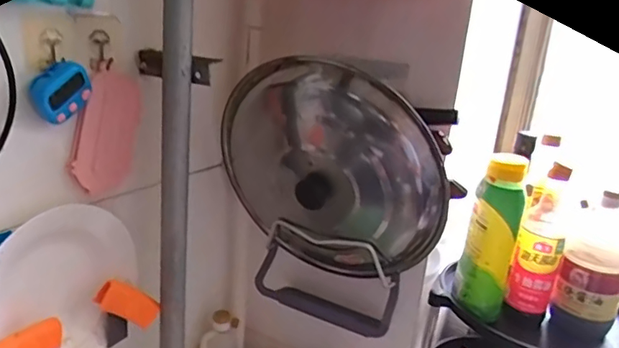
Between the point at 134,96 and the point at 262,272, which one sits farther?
the point at 262,272

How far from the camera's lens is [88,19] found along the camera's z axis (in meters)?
0.564

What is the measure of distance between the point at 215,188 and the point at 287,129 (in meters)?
0.170

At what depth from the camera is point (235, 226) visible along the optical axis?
845 mm

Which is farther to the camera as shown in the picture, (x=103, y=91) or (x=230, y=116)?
(x=230, y=116)

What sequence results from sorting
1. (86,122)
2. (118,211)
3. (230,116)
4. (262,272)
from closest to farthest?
1. (86,122)
2. (118,211)
3. (230,116)
4. (262,272)

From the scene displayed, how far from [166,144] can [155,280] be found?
0.629 ft

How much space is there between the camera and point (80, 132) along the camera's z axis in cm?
57.5

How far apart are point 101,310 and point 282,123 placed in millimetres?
337

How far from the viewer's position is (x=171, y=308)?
65.9 cm

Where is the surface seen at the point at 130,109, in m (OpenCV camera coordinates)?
(-0.219, -0.079, 0.630)

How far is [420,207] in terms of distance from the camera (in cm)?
69.2

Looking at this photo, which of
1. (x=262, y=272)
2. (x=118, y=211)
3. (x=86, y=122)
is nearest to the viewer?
(x=86, y=122)

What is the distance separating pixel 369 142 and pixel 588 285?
1.174 feet

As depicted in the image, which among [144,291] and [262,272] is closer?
[144,291]

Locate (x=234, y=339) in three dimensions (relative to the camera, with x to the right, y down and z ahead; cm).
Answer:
(-12.8, 28.1, 87.4)

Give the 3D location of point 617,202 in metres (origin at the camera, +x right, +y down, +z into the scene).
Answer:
(0.432, 0.040, 0.721)

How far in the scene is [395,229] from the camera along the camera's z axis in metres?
0.756

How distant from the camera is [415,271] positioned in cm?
75.5

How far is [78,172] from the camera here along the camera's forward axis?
583 millimetres

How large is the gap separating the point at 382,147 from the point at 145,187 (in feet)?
1.026

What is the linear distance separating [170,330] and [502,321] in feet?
1.571

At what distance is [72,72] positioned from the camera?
52.8cm
